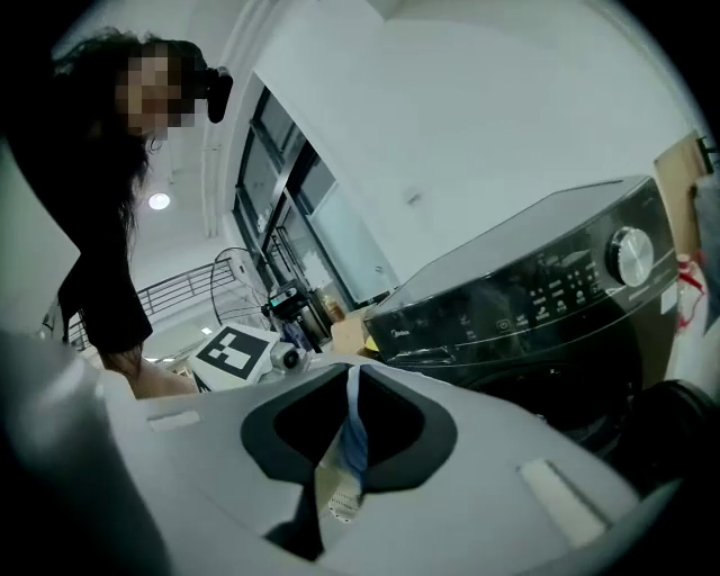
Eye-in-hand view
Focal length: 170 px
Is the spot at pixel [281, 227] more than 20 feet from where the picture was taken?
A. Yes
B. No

B. No

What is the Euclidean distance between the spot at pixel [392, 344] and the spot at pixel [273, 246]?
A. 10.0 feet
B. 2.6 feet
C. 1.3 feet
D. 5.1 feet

A. 10.0 feet

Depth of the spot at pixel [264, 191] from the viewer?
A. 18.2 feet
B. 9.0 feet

B. 9.0 feet

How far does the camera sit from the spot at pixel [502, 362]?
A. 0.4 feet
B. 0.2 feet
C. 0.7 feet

C. 0.7 feet

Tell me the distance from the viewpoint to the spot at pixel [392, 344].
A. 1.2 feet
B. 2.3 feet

A. 1.2 feet

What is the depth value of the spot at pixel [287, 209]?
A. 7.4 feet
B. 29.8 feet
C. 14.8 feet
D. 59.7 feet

A. 7.4 feet

